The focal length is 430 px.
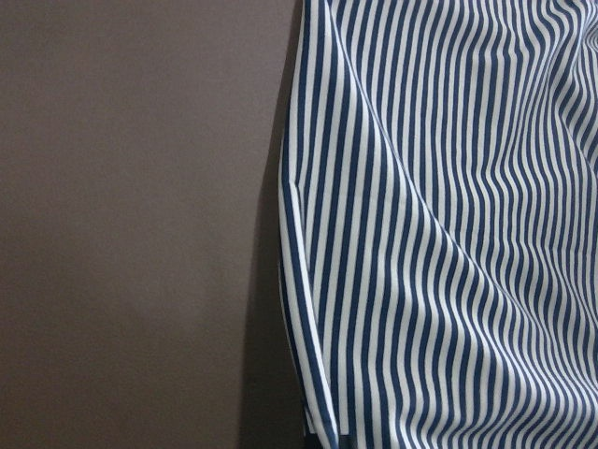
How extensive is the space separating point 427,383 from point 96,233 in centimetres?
13.9

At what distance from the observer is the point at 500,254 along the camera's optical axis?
21.1 centimetres

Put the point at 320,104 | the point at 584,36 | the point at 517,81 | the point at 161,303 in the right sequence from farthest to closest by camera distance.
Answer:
the point at 584,36 → the point at 517,81 → the point at 320,104 → the point at 161,303

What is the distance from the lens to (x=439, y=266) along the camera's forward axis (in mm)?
188

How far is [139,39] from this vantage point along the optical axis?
16.3 cm

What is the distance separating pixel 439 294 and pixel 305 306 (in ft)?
0.219

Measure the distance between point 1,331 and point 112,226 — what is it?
0.046 m

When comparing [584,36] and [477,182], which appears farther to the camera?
[584,36]

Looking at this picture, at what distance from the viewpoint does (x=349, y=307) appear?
17.2cm

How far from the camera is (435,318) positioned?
0.181 m

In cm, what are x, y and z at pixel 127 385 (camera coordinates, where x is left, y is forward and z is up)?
(5.7, 14.4, -5.3)

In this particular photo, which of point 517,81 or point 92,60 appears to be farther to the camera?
point 517,81

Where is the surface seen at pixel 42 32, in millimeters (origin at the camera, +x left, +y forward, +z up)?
(89, 150, 68)

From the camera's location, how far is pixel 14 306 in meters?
0.136

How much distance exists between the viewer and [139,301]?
5.89 inches

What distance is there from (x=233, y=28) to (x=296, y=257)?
98 mm

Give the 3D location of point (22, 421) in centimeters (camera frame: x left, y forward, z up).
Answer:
(8.5, 13.2, -5.9)

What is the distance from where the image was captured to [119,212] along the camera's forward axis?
0.151 meters

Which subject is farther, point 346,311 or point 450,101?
point 450,101

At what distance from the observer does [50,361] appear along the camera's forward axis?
137 mm

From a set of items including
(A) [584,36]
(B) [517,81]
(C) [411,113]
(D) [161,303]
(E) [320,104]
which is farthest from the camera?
(A) [584,36]

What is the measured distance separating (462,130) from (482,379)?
4.57 inches

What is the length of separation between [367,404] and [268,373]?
40 millimetres
